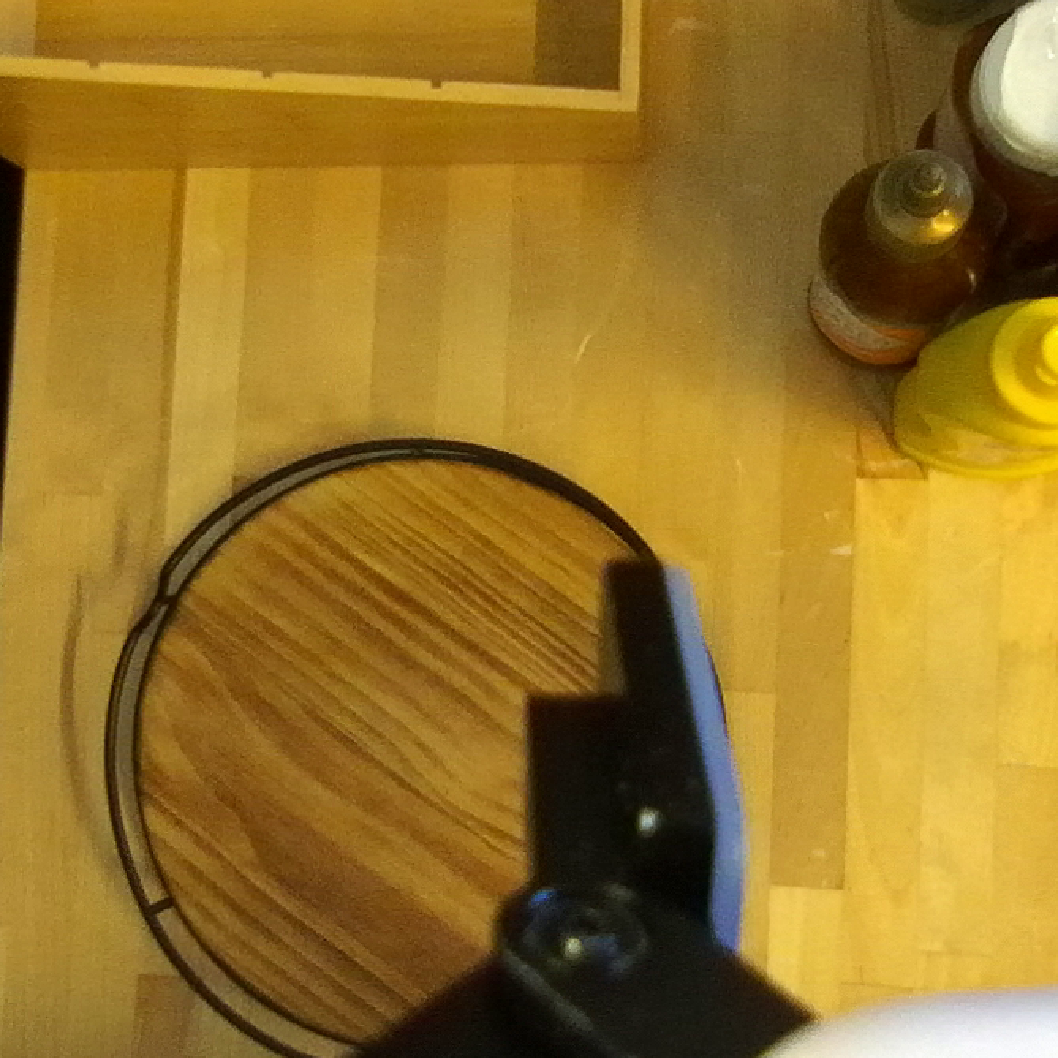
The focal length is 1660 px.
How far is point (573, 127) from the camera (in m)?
0.630
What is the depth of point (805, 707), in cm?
65.2
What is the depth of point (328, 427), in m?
0.689
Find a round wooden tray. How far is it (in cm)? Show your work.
Position in the image: (377, 604)
Opposite edges: (223, 1013), (451, 443)
Size in pixels = √((451 - 223)² + (1013 - 443)²) = 614 px
True size ≈ 24.1 cm
Depth = focal length · true size / size in pixels = 1660 · 24.1 / 614 = 65.2 cm
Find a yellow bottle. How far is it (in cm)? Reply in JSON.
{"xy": [1020, 385], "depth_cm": 51.7}
